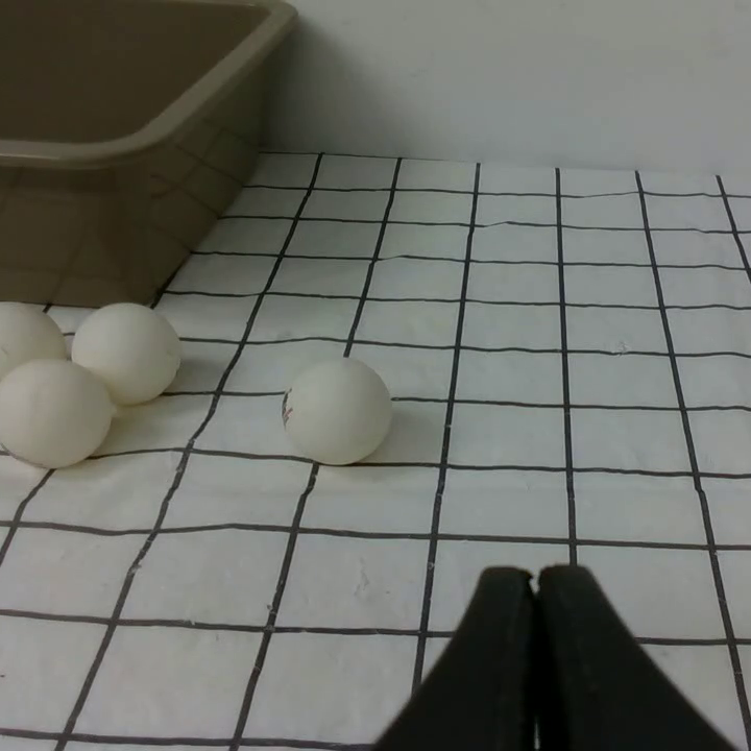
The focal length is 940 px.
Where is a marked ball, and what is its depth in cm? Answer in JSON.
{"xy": [336, 411], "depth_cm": 33.9}
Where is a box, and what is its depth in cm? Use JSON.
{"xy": [47, 147], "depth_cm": 36.8}
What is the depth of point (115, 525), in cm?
33.0
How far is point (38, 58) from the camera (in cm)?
55.2
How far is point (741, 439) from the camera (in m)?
0.37
